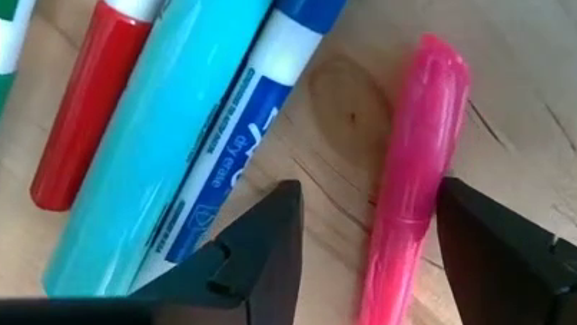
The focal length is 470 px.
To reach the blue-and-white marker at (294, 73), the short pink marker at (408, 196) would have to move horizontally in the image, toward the left.
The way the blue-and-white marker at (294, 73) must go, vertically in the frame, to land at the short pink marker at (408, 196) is down.
